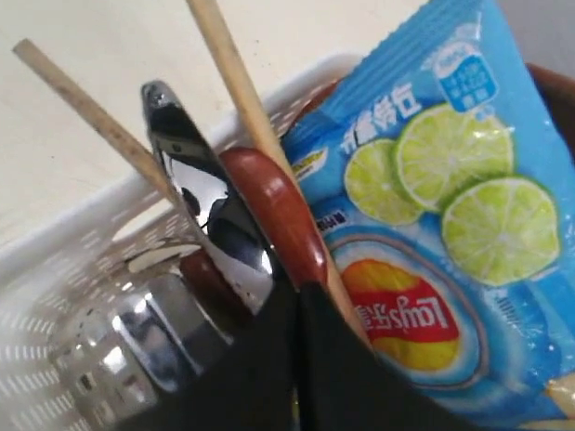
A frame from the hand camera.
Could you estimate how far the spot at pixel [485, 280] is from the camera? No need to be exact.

4 in

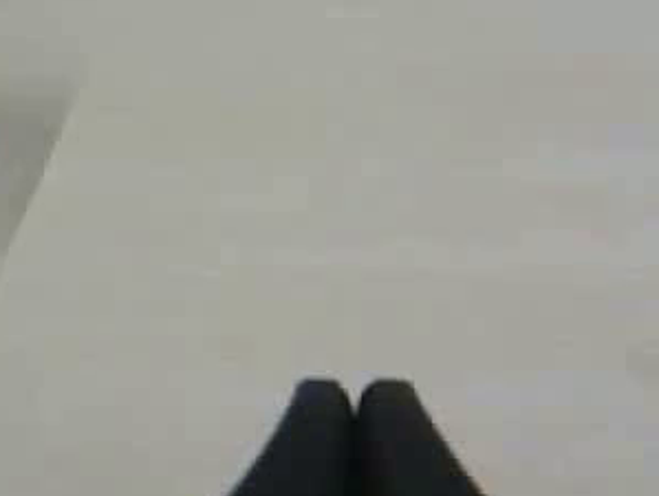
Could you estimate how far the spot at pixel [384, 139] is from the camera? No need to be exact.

19 in

